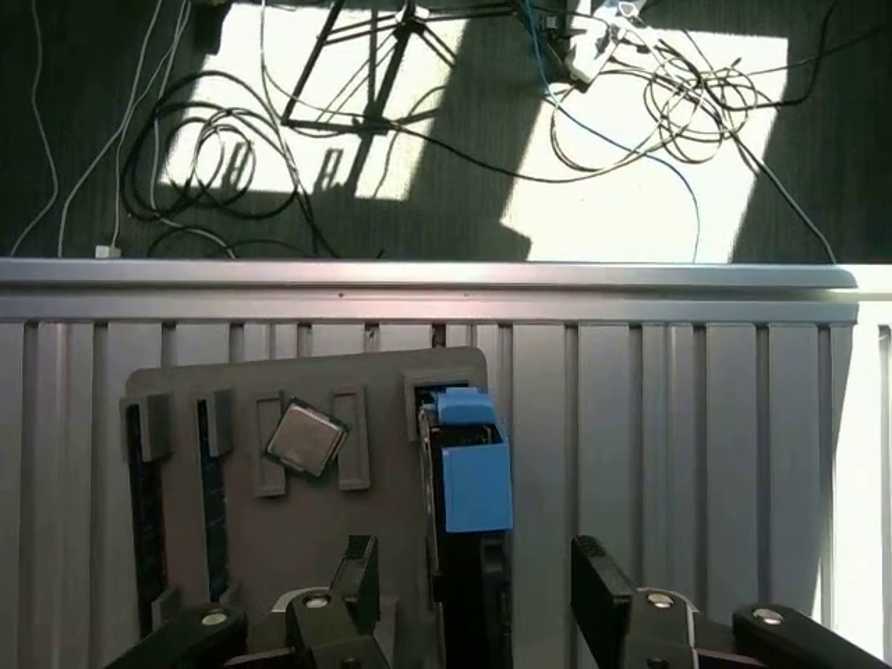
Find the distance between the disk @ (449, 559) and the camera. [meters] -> 0.171 m
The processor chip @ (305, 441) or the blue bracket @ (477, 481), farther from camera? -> The processor chip
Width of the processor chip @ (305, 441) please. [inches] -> 1.4 in
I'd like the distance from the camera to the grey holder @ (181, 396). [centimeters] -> 31.4 cm
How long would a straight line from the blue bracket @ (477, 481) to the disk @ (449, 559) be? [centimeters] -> 2.6 cm
